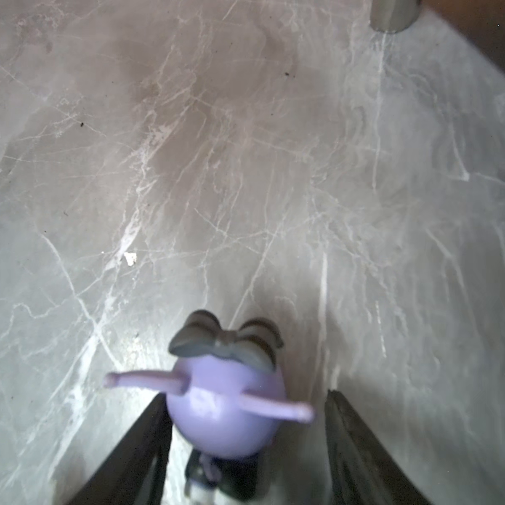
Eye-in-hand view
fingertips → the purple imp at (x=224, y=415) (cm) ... 2
